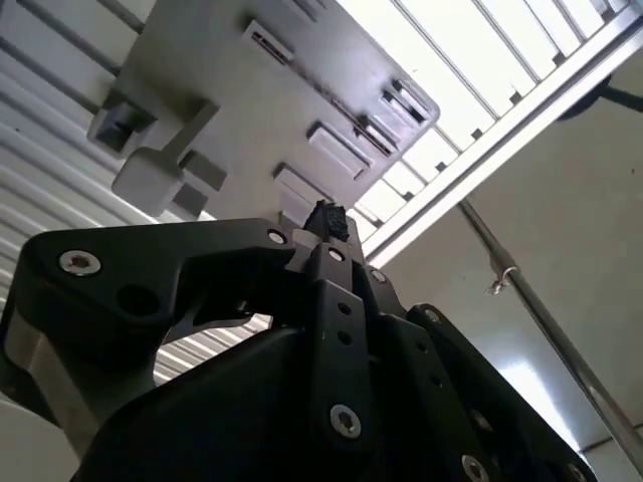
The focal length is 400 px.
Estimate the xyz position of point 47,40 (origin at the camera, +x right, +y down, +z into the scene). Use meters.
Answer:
(-0.206, -0.151, 0.298)

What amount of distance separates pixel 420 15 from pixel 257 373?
11.98 inches

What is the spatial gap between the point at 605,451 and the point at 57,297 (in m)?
2.76

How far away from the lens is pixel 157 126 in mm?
330

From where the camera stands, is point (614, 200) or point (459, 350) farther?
point (614, 200)

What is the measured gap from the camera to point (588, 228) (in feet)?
4.46

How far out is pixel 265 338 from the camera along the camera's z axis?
0.269 ft

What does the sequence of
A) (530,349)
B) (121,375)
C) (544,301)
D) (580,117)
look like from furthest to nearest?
(530,349)
(544,301)
(580,117)
(121,375)

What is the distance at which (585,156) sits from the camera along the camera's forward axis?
1214mm

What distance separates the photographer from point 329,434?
59mm

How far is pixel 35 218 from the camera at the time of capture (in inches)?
14.95

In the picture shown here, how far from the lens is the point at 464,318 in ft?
5.16

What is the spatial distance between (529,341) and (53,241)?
1.90m

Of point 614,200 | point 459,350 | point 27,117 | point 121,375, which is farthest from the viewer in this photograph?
point 614,200

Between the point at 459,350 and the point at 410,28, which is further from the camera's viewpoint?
the point at 410,28

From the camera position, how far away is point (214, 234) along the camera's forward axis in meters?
0.10

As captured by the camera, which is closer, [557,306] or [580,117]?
[580,117]

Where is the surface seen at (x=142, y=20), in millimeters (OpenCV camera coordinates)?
(-132, -163, 292)

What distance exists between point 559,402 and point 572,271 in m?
0.83

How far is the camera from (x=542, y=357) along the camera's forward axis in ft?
5.67

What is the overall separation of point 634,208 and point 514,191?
0.43 meters

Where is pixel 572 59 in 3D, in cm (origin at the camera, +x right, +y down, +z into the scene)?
(19.9, -14.3, 31.1)

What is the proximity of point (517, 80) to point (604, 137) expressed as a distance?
1.12 metres
